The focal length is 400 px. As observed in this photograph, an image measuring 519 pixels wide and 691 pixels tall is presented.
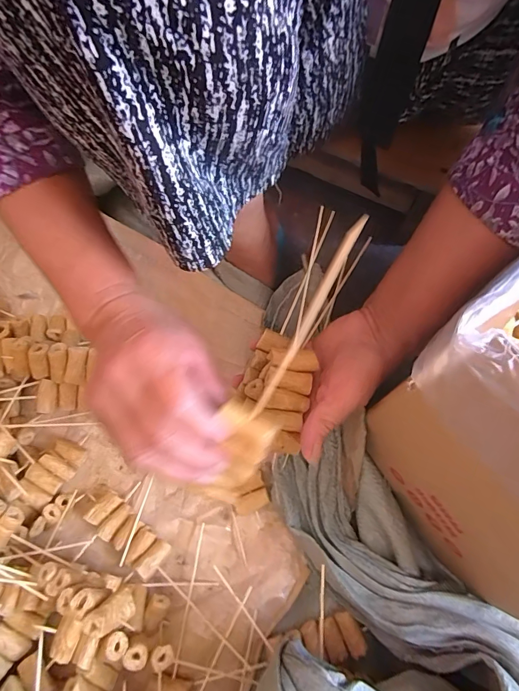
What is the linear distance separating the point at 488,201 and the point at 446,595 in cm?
33.5

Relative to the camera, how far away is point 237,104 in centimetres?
17.4

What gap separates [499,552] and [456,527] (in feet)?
0.145

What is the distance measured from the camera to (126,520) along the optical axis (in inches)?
16.57

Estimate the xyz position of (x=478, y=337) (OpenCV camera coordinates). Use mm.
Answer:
(85, -3, 153)

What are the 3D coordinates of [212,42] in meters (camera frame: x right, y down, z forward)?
(-0.017, -0.110, 0.144)

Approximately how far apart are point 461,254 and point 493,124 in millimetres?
91

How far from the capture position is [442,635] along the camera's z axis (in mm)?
330

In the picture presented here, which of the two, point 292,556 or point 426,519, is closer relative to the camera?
point 426,519

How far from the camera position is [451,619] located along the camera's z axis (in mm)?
333

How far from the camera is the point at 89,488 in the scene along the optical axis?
0.451 metres

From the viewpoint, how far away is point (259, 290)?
17.41 inches

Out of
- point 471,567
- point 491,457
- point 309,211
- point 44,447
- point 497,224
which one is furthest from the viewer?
point 309,211

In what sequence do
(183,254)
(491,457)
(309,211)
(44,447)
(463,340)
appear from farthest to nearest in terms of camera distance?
(309,211)
(44,447)
(183,254)
(491,457)
(463,340)

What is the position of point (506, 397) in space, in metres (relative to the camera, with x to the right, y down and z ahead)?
(0.095, 0.020, 0.153)

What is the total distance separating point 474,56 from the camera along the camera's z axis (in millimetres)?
329

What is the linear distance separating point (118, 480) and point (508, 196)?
0.455 metres

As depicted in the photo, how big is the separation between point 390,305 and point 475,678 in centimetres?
31.1

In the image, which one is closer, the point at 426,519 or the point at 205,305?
the point at 426,519

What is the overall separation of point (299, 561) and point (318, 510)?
0.063m

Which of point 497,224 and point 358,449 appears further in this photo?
point 358,449

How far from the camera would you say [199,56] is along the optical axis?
0.148 metres

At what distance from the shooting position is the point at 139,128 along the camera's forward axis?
16.6 cm
